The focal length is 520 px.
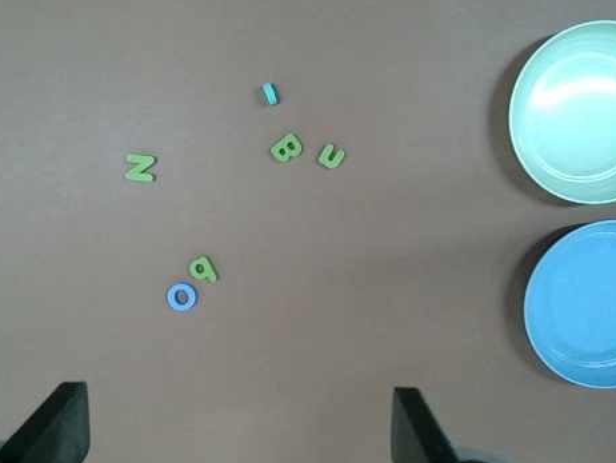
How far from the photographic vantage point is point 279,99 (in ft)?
1.915

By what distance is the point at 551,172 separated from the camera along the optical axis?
1.977 ft

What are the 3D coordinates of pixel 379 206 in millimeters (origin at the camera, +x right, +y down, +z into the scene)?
(82, -30, 606)

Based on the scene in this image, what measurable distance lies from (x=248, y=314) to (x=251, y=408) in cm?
11.8

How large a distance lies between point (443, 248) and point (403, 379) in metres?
0.164

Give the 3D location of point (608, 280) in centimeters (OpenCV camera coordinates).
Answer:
(34.9, 5.7, 62.5)

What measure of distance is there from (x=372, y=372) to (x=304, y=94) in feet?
1.110

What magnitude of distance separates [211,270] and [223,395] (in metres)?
0.156

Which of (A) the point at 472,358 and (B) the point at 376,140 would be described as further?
(A) the point at 472,358

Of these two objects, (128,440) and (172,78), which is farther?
(128,440)

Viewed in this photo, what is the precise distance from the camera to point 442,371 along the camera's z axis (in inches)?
25.01

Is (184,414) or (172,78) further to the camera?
(184,414)

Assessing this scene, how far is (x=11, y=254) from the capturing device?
587mm

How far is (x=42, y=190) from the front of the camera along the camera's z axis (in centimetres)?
58.0

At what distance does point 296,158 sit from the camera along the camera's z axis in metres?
0.593

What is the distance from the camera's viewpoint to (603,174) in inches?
24.05

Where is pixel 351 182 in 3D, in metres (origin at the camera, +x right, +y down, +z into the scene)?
(0.049, -0.057, 0.600)

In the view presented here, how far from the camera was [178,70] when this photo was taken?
57.2 centimetres

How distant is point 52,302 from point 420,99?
492 millimetres

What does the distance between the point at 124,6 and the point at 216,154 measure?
0.195 m

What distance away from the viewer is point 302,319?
2.025ft
